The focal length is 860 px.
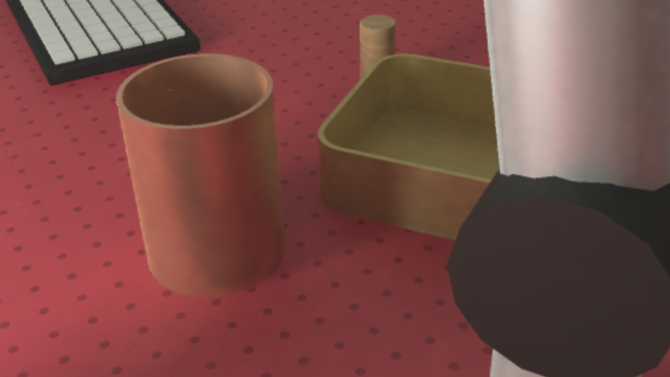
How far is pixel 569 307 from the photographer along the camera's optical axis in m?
0.26

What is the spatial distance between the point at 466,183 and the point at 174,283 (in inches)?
6.99

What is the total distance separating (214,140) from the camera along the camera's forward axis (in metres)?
0.43

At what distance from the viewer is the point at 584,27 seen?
227 millimetres

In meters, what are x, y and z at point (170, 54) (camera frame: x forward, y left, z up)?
(0.738, 0.140, 0.114)

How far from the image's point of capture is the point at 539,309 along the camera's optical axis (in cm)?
26.8

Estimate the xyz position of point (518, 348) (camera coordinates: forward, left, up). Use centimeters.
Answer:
(28.1, -6.0, -5.2)

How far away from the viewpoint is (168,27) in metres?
0.76

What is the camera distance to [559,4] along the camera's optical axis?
225 mm

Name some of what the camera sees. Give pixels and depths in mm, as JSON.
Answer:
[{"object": "mug", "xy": [204, 172], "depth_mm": 443}]

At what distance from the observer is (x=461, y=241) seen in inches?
10.57

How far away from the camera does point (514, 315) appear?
0.900 feet
